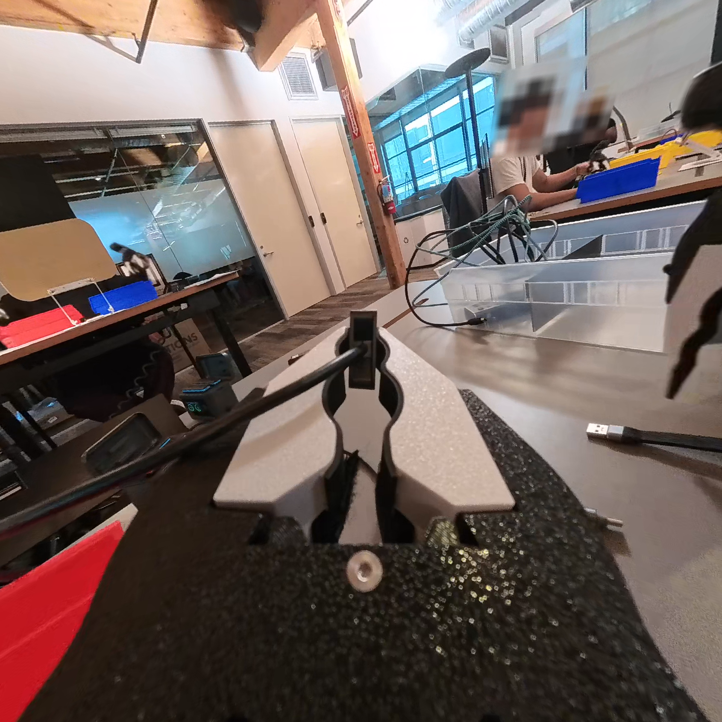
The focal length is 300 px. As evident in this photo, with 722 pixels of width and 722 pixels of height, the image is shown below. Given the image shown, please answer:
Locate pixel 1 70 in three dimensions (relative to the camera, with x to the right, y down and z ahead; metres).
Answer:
(-2.841, -2.294, 2.393)

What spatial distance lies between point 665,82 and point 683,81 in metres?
0.799

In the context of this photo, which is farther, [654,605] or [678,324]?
[678,324]

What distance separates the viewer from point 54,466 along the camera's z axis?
1.266ft

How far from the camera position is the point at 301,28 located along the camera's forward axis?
322.7 cm

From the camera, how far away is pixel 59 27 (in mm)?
2541

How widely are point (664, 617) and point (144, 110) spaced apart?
4520 millimetres

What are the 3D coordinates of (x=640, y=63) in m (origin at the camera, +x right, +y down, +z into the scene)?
(4.226, -4.498, 4.578)

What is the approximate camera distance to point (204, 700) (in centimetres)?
3.8

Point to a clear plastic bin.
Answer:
[547,297]

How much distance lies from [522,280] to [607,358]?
125 millimetres

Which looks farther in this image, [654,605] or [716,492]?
[716,492]

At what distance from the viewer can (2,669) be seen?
0.140 metres

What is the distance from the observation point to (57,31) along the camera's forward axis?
2570mm

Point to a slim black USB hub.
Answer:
[362,361]

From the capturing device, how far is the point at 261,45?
11.539 feet

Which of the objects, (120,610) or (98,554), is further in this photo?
(98,554)

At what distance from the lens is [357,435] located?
330mm

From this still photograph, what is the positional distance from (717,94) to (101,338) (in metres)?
1.781
